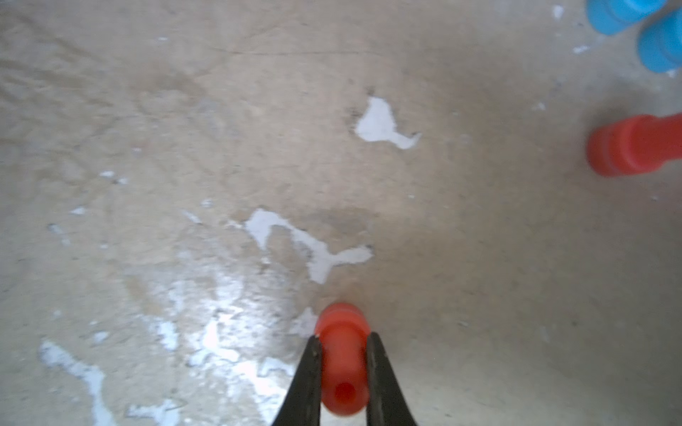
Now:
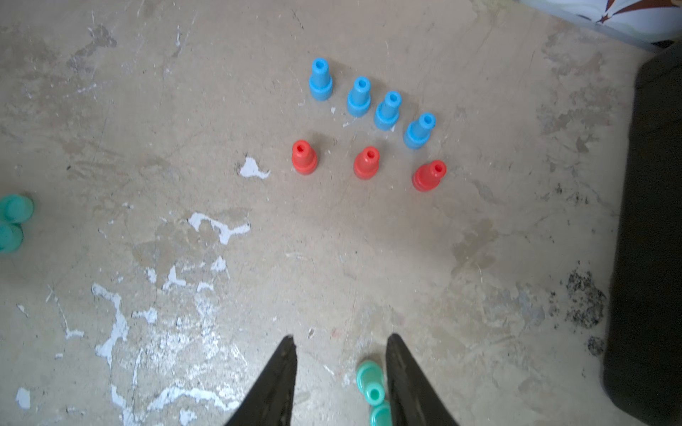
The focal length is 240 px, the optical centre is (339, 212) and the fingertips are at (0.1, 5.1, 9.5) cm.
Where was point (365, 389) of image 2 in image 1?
out of view
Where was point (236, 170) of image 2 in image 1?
[348, 125]
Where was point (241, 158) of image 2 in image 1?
[359, 98]
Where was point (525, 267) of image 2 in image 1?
out of view
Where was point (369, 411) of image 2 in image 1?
out of view
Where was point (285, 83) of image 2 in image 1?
out of view
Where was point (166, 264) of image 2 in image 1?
[198, 314]
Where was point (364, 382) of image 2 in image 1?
out of view
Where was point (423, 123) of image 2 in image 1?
out of view
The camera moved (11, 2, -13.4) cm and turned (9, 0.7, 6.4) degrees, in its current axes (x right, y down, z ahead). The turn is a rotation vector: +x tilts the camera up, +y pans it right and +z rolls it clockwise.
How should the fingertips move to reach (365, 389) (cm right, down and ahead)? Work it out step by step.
Match in image 1: out of view, so can't triangulate
Depth: about 20.0 cm
Right of the camera: about 2.2 cm
Down from the camera: about 13.8 cm
Offset = (right, down, depth) - fingertips = (2.2, 13.8, 20.0) - (0.1, 5.1, 9.5) = (2.1, 8.7, 10.5) cm
Is that point where the fingertips would close? no
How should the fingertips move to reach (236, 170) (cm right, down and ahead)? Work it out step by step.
Match in image 1: (348, 125)
Lens distortion: small
Without the rotation = (348, 125) rotated by (-9, -0.7, -6.4) degrees = (337, 165)
Disparity in x = 337 - 236 = 101 px
Pixels from centre = 337 - 339 = -2 px
Depth = (focal length * move right - pixels from centre * move ahead) / disparity = (240 * 11 - (-2) * (-13.4)) / 101 = (2640 - 26.8) / 101 = 2613.2 / 101 = 25.9 cm
Right of the camera: about -11.1 cm
Down from the camera: about -4.1 cm
Offset = (right, down, depth) - fingertips = (-11.1, -4.1, 25.9) - (0.1, 5.1, 9.5) = (-11.2, -9.2, 16.4) cm
Is that point where the fingertips would close? no
